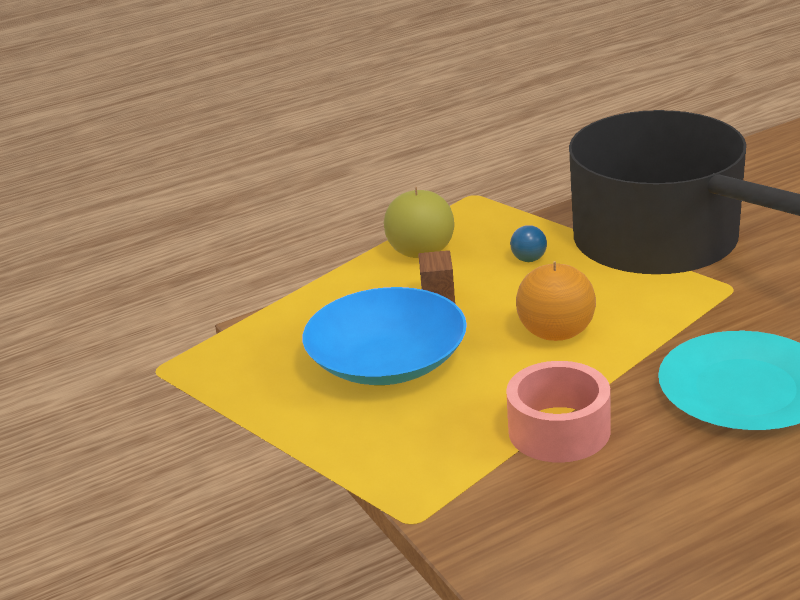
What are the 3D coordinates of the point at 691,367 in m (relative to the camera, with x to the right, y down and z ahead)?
(0.291, 0.067, 1.320)

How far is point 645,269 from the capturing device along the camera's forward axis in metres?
1.494

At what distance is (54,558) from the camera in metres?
2.103

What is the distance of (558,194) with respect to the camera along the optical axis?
9.945ft

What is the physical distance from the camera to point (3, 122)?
3.696m

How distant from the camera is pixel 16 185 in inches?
131.03

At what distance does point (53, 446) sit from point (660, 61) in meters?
2.085

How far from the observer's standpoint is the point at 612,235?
4.890ft

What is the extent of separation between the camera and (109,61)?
4045 millimetres

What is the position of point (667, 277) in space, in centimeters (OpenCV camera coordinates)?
(30.1, -2.5, 148.7)

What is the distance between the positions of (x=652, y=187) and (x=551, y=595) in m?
0.532

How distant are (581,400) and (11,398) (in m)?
1.530

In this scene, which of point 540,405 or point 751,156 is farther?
point 751,156

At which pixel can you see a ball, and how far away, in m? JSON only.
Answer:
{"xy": [528, 243], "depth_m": 1.515}

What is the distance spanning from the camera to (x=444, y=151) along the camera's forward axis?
3283 mm

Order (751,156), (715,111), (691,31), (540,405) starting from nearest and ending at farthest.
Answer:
(540,405), (751,156), (715,111), (691,31)

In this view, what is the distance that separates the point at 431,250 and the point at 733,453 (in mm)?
470
